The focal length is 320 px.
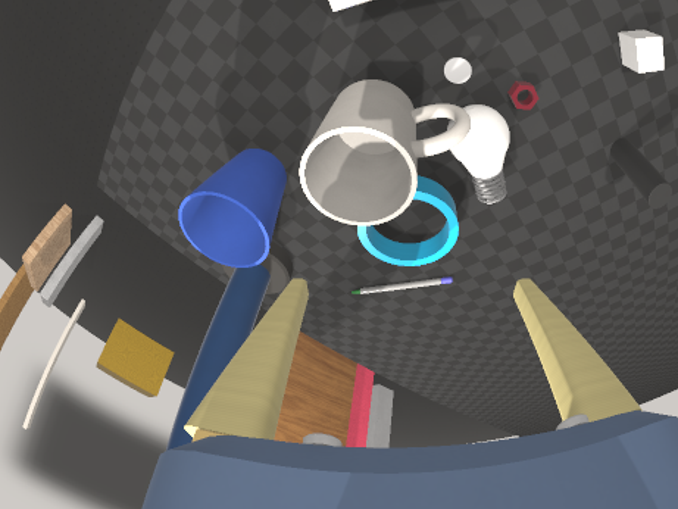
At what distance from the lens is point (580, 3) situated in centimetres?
12.3

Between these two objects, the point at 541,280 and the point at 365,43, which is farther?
the point at 541,280

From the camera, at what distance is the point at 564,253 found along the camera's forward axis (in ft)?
0.95

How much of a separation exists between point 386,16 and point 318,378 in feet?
4.73

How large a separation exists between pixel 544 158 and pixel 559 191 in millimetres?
42

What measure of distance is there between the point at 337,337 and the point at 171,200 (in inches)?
12.62

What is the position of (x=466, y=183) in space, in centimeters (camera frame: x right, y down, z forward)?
(11.1, -6.3, 25.8)

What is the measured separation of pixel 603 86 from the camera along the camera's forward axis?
160 millimetres

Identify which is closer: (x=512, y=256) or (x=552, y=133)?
(x=552, y=133)

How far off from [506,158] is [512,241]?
102 mm

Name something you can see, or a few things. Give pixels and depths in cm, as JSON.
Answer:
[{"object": "pen", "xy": [403, 286], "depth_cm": 36.7}, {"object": "mug", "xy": [368, 162], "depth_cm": 24.3}, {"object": "bulb", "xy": [484, 152], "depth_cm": 18.7}, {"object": "block", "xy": [641, 50], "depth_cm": 11.2}, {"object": "cup", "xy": [230, 222], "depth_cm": 28.4}, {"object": "coin", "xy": [458, 69], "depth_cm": 18.8}]

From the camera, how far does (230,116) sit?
9.88 inches

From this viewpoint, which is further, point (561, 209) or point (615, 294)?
point (615, 294)

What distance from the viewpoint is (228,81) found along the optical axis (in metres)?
0.23

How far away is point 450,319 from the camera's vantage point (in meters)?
0.41

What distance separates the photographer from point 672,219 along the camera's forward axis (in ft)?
0.71

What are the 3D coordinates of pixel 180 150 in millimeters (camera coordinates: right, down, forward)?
(-163, -103, 285)

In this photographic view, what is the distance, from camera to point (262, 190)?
0.24 meters
